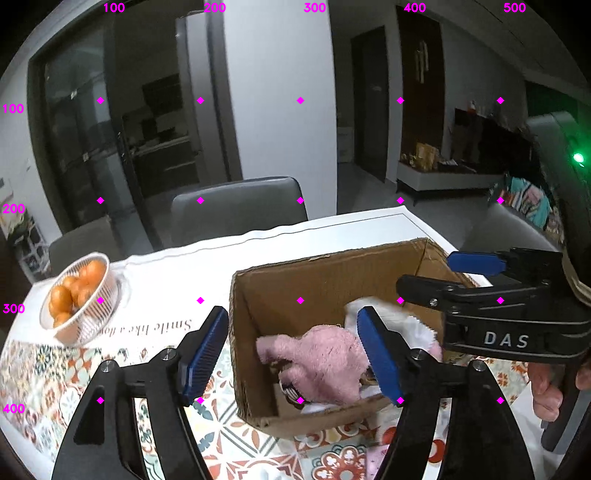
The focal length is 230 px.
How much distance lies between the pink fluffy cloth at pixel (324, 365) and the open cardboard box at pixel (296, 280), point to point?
About 9.1 centimetres
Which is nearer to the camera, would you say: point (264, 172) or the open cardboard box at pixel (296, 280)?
The open cardboard box at pixel (296, 280)
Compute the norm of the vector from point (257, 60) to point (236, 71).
About 12.3 centimetres
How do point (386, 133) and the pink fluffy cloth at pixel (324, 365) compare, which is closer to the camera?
The pink fluffy cloth at pixel (324, 365)
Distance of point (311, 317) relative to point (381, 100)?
About 286.8 centimetres
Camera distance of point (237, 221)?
About 56.9 centimetres
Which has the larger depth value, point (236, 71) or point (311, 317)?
Point (236, 71)
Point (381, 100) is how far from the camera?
About 215.2 centimetres
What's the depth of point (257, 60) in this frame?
About 86.4 centimetres
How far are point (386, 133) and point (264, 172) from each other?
About 188.1 centimetres
